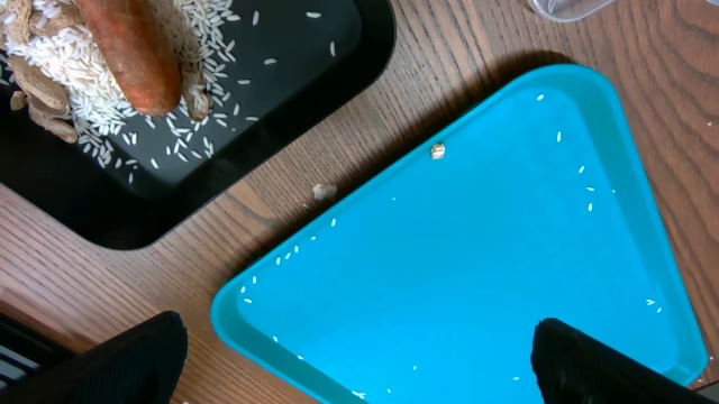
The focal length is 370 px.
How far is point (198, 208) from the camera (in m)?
0.19
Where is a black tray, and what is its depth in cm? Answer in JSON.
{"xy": [258, 124], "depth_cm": 20.0}
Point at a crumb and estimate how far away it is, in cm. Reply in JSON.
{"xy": [324, 192], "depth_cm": 23.4}
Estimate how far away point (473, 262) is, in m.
0.27
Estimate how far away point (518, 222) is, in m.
0.26
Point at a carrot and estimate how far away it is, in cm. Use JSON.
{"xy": [134, 51], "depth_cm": 15.1}
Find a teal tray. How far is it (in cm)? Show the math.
Location: (483, 258)
Edge pixels: (242, 354), (657, 212)
Apparent span = √((657 - 242)² + (354 - 212)²) = 439 px
Physical span ≈ 31.8 cm
Depth = focal length · physical span / apparent span = 370 · 31.8 / 439 = 26.8 cm
